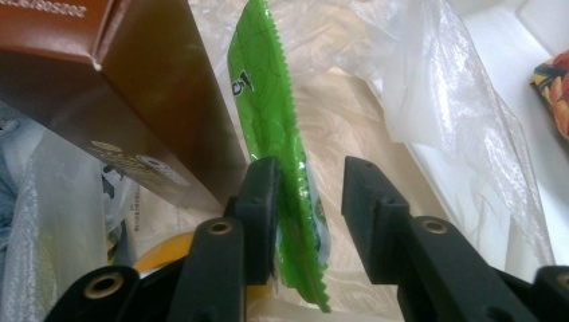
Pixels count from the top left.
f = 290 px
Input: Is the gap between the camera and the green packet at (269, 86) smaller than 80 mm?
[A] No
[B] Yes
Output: [A] No
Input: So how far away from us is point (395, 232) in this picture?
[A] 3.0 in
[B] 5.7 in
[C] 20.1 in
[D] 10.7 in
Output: [A] 3.0 in
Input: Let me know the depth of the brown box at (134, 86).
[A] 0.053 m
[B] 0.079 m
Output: [B] 0.079 m
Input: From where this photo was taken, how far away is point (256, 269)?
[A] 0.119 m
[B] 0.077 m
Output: [B] 0.077 m
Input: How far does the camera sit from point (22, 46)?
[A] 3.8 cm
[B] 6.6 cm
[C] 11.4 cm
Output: [B] 6.6 cm
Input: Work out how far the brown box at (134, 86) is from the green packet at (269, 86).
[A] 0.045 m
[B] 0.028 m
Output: [A] 0.045 m
